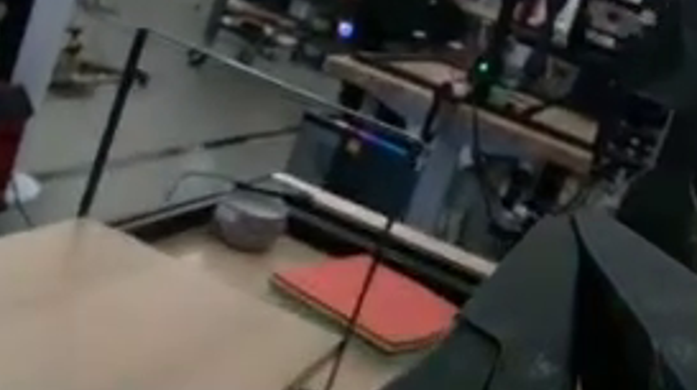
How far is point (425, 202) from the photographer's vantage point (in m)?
2.640

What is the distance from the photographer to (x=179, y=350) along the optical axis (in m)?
0.470

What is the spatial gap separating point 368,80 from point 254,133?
153.9 cm

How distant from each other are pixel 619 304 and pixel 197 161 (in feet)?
11.184

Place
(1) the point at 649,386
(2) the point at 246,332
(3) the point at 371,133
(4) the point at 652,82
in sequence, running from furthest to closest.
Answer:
(3) the point at 371,133 > (2) the point at 246,332 > (4) the point at 652,82 > (1) the point at 649,386

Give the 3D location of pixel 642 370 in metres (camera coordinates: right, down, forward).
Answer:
(0.026, 0.016, 0.072)

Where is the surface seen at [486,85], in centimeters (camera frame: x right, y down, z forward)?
(43.3, -34.4, 256.0)

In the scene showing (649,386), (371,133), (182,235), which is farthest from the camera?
(371,133)

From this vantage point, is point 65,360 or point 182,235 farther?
point 182,235

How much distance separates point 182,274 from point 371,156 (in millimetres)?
2162

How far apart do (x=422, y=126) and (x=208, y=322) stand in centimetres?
192.7

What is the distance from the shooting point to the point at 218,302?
0.537 m

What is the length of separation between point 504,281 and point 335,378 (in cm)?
51.3

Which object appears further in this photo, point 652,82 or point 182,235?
point 182,235

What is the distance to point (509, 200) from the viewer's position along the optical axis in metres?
2.769

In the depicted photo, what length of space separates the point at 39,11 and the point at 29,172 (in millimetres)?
578

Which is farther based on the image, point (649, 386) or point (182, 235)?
point (182, 235)

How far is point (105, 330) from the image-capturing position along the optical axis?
468mm

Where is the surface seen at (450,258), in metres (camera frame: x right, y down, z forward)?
(0.104, 0.064, 0.841)

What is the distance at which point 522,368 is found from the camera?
0.213 feet

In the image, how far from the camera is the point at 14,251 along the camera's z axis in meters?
0.518

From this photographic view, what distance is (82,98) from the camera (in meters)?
3.813

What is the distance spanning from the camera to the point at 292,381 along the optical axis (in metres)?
0.477
